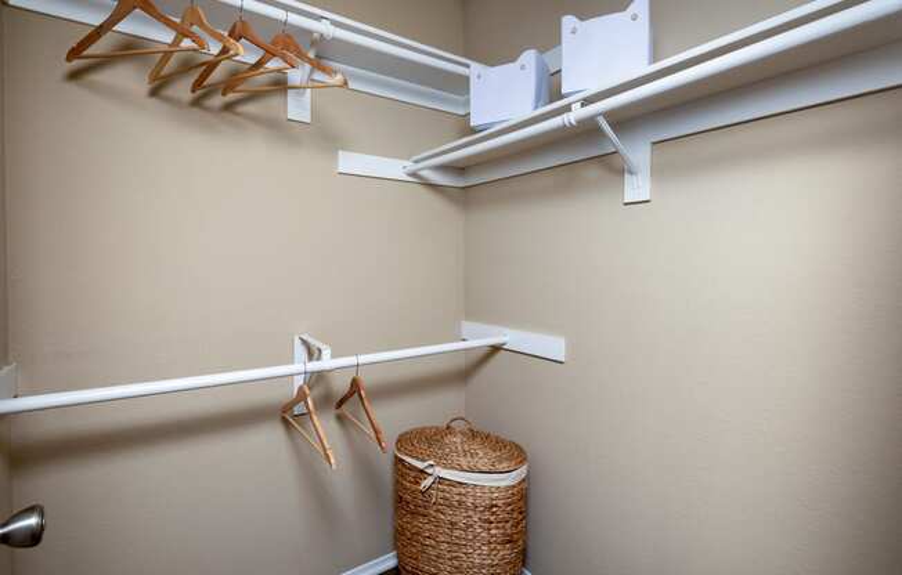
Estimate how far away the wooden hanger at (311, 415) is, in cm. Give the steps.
Opposite edges: (301, 382), (331, 468)
True size ≈ 27.7 cm
Apparent size = √((331 - 301)² + (468 - 382)²) = 91 px
Focal length ≈ 440 px
Distance from the camera = focal length × true size / apparent size = 440 × 27.7 / 91 = 133.9 cm
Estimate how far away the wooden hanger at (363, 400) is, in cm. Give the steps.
Opposite edges: (354, 355), (384, 451)
True size ≈ 28.6 cm
Apparent size = √((384 - 354)² + (451 - 355)²) = 101 px
Distance from the camera = focal length × true size / apparent size = 440 × 28.6 / 101 = 124.6 cm
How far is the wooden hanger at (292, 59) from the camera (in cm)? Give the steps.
Opposite edges: (221, 92), (347, 82)
True size ≈ 33.9 cm
Apparent size = √((347 - 221)² + (92 - 82)²) = 126 px
Distance from the camera = focal length × true size / apparent size = 440 × 33.9 / 126 = 118.4 cm
